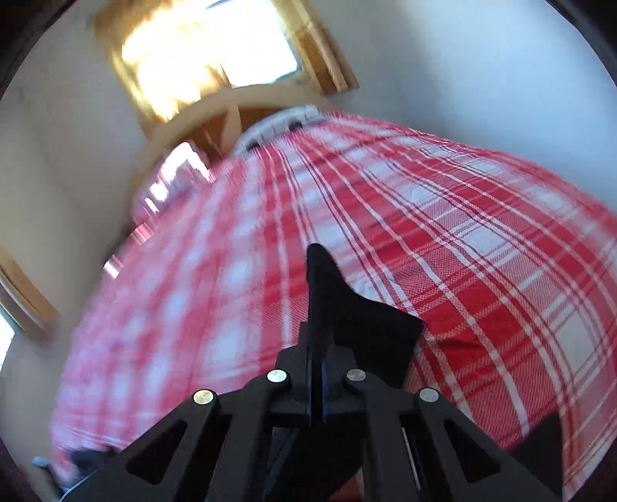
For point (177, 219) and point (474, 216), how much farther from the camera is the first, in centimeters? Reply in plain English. Just about 66.0 cm.
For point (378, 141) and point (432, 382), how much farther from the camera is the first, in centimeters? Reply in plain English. Just about 49.8 cm.
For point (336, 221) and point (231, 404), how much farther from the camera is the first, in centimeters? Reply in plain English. Just about 33.4 cm.
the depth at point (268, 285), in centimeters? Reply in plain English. It's 33.7 cm away.
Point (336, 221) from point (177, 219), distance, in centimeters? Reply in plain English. About 82.2 cm, straight-line.
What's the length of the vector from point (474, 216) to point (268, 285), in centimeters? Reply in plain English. Roughly 30.0 cm.
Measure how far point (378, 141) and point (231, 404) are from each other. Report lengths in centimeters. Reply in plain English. I'd say 75.2 cm.
